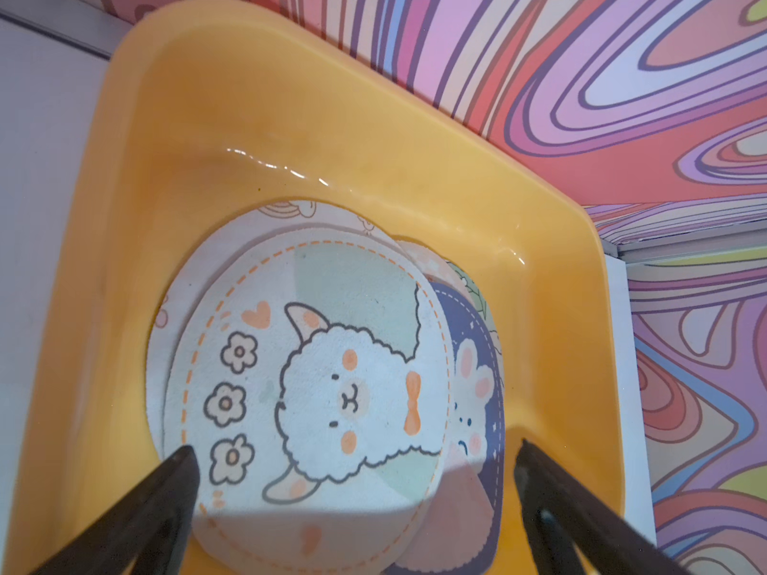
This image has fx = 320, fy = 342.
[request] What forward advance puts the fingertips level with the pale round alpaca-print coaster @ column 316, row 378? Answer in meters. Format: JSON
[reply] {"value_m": 0.072}
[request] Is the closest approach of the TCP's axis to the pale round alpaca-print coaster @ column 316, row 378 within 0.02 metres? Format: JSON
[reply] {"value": false}
